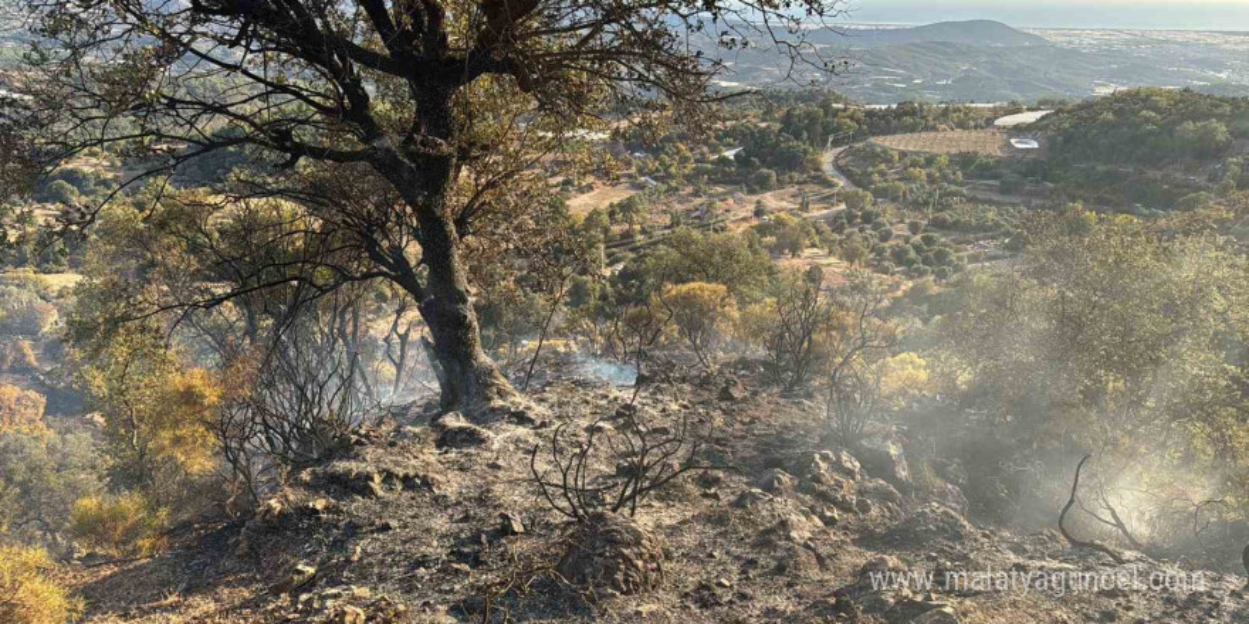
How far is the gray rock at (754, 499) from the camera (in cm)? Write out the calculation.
Opposite edges: (731, 506), (767, 492)
Actual size ≈ 34.8 cm
Size in the image = √((767 - 731)² + (506 - 492)²) = 39 px
Focal length ≈ 620 px
Distance from the camera = focal length × actual size / size in the image = 620 × 34.8 / 39 = 553.2 cm
